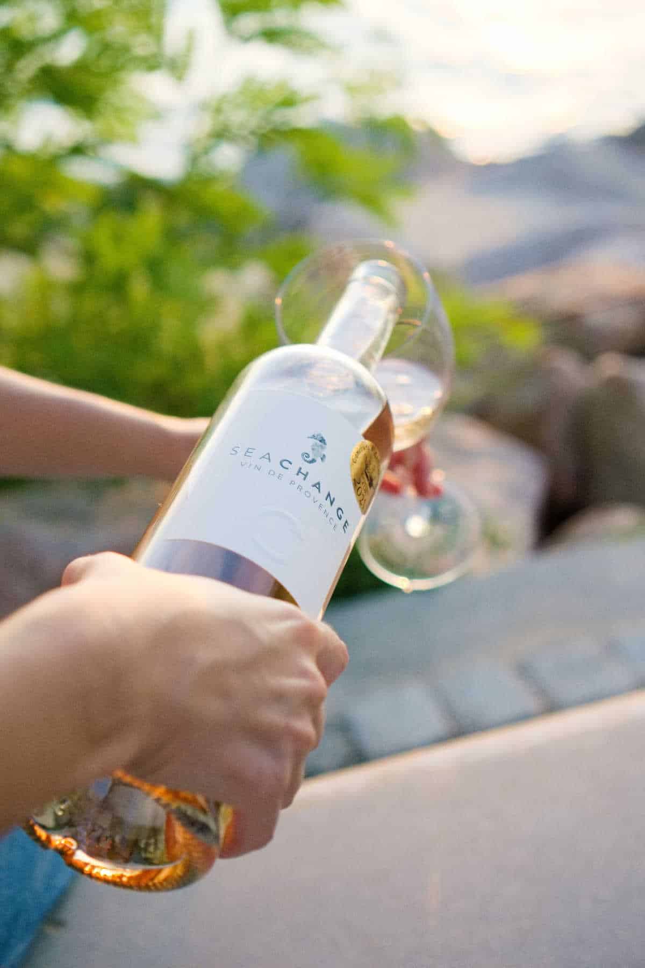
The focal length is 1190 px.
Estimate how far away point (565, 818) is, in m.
0.619
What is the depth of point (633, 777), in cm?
64.3
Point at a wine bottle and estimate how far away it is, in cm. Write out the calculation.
Location: (257, 545)
Opposite edges: (107, 879), (378, 264)
Size in pixels = sqrt((378 - 107)**2 + (879 - 264)**2) = 672 px
True size ~ 24.9 cm
Distance from the camera = focal length * true size / size in pixels = 1190 * 24.9 / 672 = 44.1 cm
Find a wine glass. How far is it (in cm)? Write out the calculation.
Location: (415, 406)
Opposite edges: (351, 243), (441, 583)
Size in pixels = sqrt((441 - 351)**2 + (583 - 243)**2) = 352 px
True size ~ 18.2 cm
Distance from the camera = focal length * true size / size in pixels = 1190 * 18.2 / 352 = 61.5 cm
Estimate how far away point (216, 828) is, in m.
0.402
